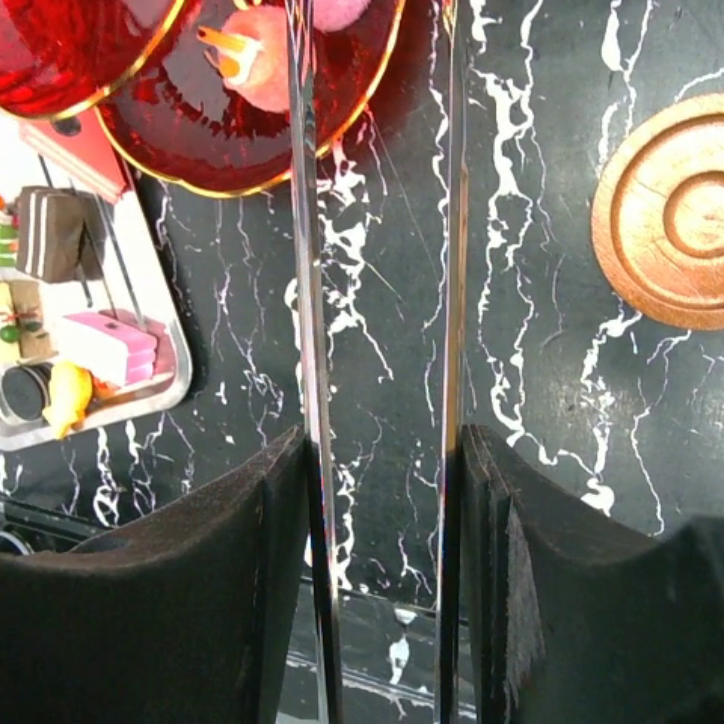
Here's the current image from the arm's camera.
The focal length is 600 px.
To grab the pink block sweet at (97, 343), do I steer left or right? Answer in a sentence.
The pink block sweet at (97, 343) lies to the gripper's left.

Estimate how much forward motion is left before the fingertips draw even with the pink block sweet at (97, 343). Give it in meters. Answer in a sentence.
Depth-wise, along the approach, the pink block sweet at (97, 343) lies in front of the fingers by 0.201 meters.

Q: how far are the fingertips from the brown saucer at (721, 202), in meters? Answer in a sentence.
Measured at the fingertips, my distance to the brown saucer is 0.222 meters.

